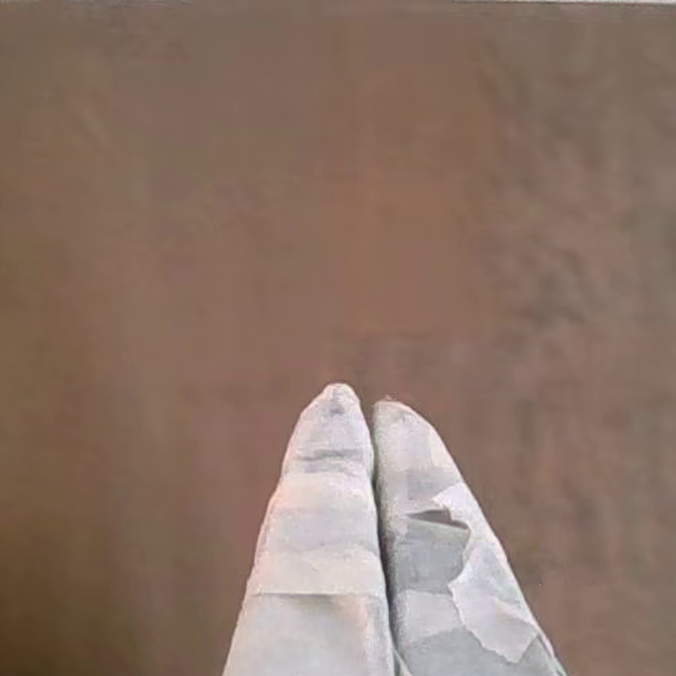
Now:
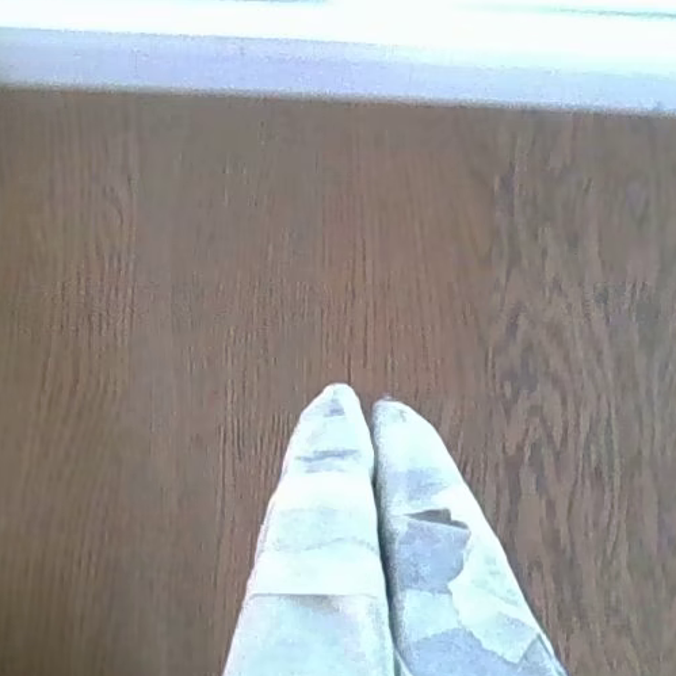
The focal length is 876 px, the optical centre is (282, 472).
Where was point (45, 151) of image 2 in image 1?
[4, 74]
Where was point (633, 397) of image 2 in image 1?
[658, 331]
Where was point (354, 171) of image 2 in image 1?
[350, 85]
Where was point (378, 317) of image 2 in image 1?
[380, 251]
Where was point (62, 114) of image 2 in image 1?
[21, 30]
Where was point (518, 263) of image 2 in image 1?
[534, 185]
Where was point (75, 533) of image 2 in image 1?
[64, 495]
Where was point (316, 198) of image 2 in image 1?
[309, 118]
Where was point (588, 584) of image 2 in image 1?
[608, 532]
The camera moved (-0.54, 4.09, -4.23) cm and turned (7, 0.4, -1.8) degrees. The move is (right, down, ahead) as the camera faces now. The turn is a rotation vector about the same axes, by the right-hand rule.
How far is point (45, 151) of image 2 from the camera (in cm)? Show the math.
Same point in image 1: (4, 74)
Lens distortion: small
With the camera's turn undone = (4, 74) rotated by (-7, -0.4, 1.8) degrees = (21, 188)
Parallax in y = 188 − 151 = 37 px
Pixels from centre = 188 − 472 = -284 px
Depth = (focal length × move down − pixels from centre × move ahead) / parallax = (876 × 4.09 − (-284) × (-4.23)) / 37 = (3582.84 − 1201.32) / 37 = 2381.52 / 37 = 64.4 cm
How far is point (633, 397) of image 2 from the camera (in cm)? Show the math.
Same point in image 1: (658, 331)
Lens distortion: small
With the camera's turn undone = (658, 331) rotated by (-7, -0.4, 1.8) degrees = (649, 451)
Parallax in y = 451 − 397 = 54 px
Pixels from centre = 451 − 472 = -21 px
Depth = (focal length × move down − pixels from centre × move ahead) / parallax = (876 × 4.09 − (-21) × (-4.23)) / 54 = (3582.84 − 88.83) / 54 = 3494.01 / 54 = 64.7 cm
